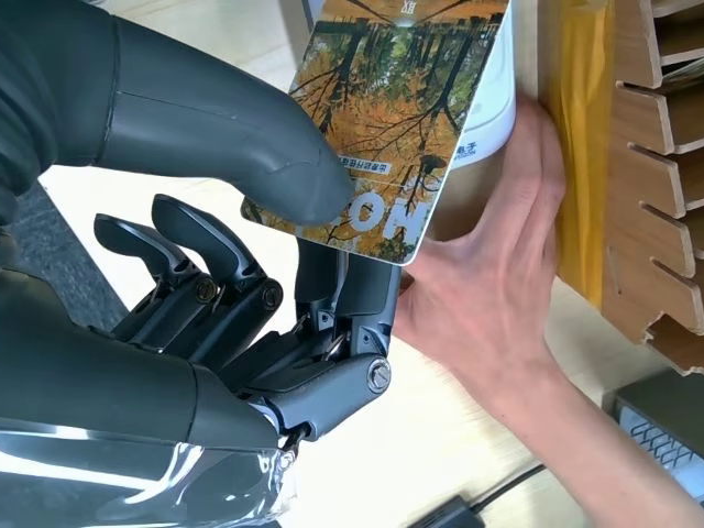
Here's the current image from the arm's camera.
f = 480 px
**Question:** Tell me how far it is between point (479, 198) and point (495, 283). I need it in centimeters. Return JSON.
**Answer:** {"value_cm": 6.6}

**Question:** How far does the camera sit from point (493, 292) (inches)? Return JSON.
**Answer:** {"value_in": 9.6}

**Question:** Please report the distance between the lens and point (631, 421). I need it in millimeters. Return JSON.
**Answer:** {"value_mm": 411}

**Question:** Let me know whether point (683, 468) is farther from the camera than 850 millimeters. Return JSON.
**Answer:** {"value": false}

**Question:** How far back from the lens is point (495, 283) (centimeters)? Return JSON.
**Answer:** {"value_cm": 24.2}

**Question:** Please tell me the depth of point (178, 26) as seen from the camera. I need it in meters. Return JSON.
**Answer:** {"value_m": 0.214}

